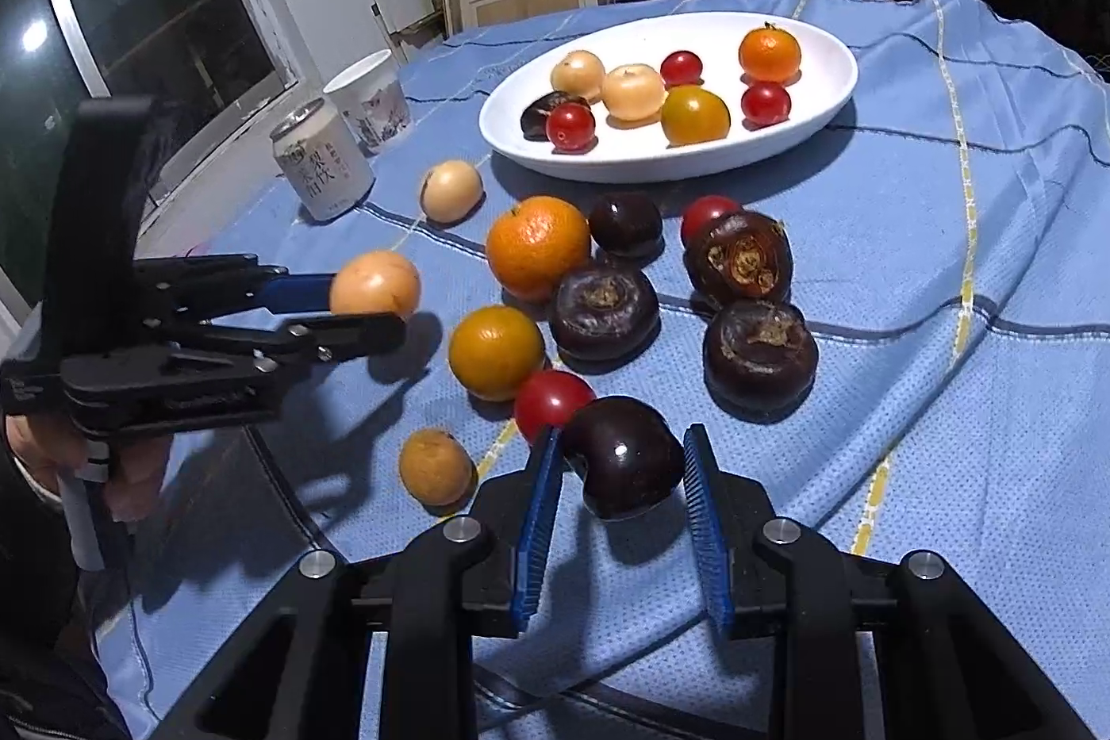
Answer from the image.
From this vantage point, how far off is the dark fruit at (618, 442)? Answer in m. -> 0.113
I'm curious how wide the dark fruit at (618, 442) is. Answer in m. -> 0.025
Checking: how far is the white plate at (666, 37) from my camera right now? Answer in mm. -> 379
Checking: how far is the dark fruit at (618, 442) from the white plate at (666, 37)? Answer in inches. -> 15.1
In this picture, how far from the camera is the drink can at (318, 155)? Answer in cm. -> 30.3
